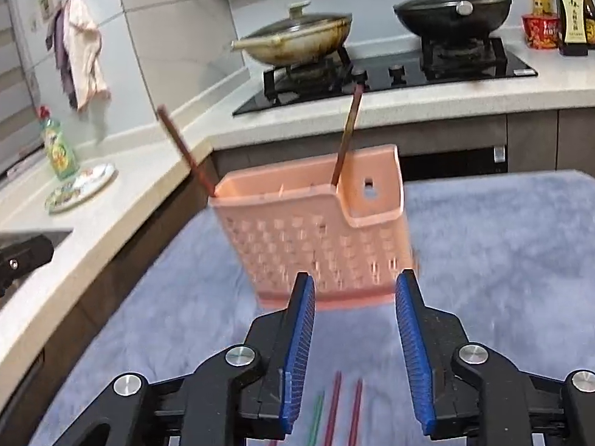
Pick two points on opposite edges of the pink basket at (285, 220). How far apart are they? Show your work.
True span ≈ 16.1 cm
Edges: (301, 160), (325, 308)
Span in the image = sqrt((325 - 301)^2 + (308 - 160)^2) = 150 px
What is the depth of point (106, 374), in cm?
34.5
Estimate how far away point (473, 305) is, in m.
0.350
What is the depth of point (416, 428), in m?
0.253
